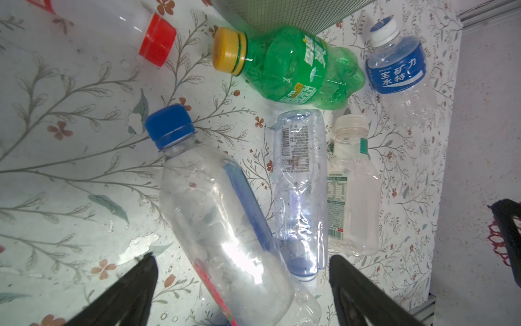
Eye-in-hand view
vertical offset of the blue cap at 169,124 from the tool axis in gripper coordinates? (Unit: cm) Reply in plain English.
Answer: The TCP, moving up or down in the gripper frame to center on the blue cap at 169,124, needs to go 5.4 centimetres up.
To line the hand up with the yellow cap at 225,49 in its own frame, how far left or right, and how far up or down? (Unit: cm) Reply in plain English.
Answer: It's 1.7 centimetres to the left and 9.7 centimetres up.
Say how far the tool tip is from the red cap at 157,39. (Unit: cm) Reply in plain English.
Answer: 15.0 centimetres, roughly.
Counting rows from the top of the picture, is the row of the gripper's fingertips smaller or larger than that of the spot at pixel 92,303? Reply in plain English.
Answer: The row number is smaller for the gripper's fingertips.
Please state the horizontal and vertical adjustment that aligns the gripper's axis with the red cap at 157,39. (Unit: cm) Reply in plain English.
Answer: The sideways and vertical offset from the gripper's axis to the red cap at 157,39 is 6.4 centimetres to the left and 10.2 centimetres up.
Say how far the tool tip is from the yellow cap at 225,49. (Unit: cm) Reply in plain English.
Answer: 13.9 centimetres, roughly.
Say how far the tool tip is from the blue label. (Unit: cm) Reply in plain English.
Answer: 31.1 centimetres, roughly.
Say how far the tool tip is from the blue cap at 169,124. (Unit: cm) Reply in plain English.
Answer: 9.3 centimetres, roughly.
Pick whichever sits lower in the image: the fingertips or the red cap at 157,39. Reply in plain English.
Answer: The fingertips are lower in the image.
